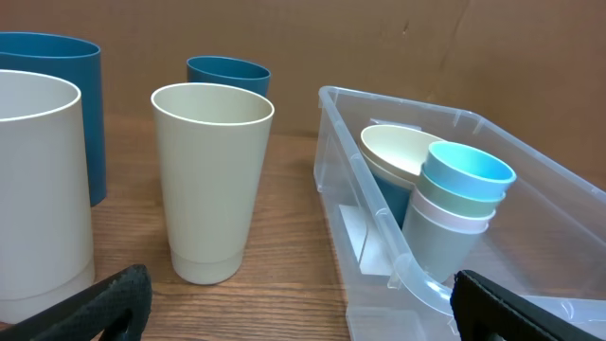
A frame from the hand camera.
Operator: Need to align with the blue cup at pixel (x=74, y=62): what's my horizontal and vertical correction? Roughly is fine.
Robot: Left 20 cm, then up 4 cm
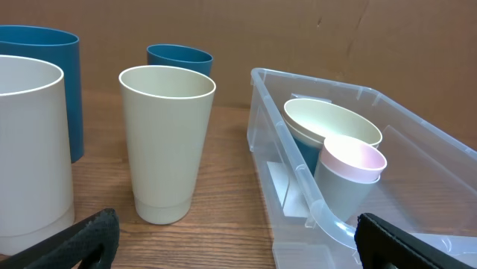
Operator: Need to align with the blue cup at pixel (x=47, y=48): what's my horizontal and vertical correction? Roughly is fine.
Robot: Left 21 cm, then up 4 cm
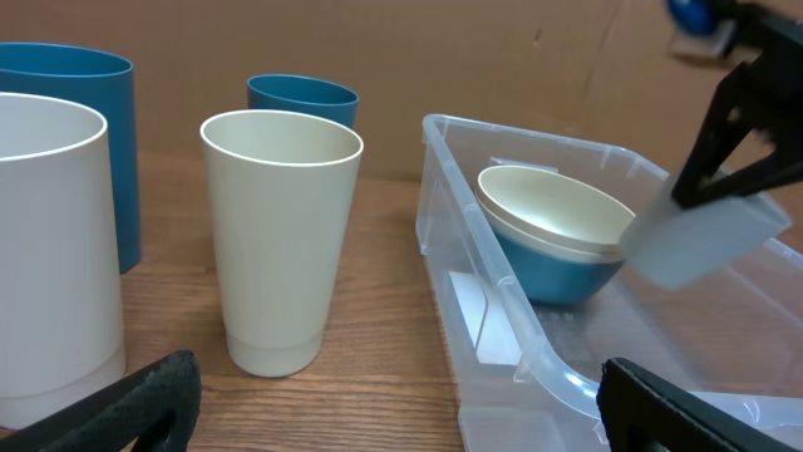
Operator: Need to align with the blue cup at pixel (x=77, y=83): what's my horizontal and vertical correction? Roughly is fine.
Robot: Left 21 cm, then up 4 cm
